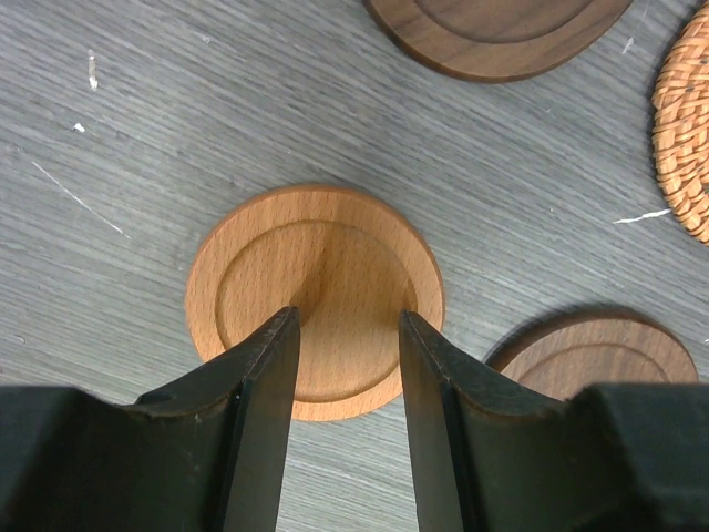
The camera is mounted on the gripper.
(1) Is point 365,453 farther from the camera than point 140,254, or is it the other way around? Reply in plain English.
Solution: Point 365,453 is the more distant one.
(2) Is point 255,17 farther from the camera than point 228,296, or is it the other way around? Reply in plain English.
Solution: Point 228,296 is the more distant one.
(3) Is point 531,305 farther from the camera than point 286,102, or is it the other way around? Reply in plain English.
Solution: Point 531,305 is the more distant one.
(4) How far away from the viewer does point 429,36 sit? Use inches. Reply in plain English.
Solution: 4.8 inches, roughly.
